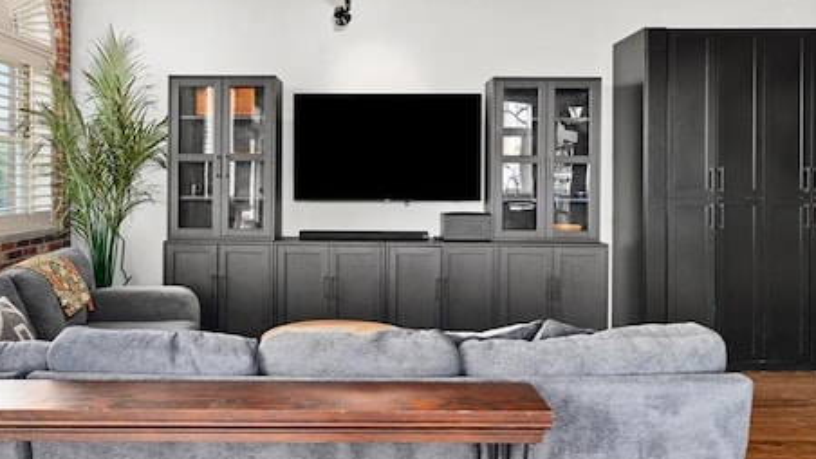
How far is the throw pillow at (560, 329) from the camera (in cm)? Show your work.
Endpoints: (533, 337), (593, 330)
True span ≈ 19.9 cm
Span in the image = √((593 - 533)² + (337 - 330)²) = 60 px
Focal length ≈ 780 px
Distance = focal length · true span / span in the image = 780 · 19.9 / 60 = 258.7 cm
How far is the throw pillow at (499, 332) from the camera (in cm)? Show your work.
Endpoints: (446, 335), (542, 323)
True span ≈ 32.7 cm
Span in the image = √((542 - 446)² + (335 - 323)²) = 97 px
Distance = focal length · true span / span in the image = 780 · 32.7 / 97 = 262.9 cm
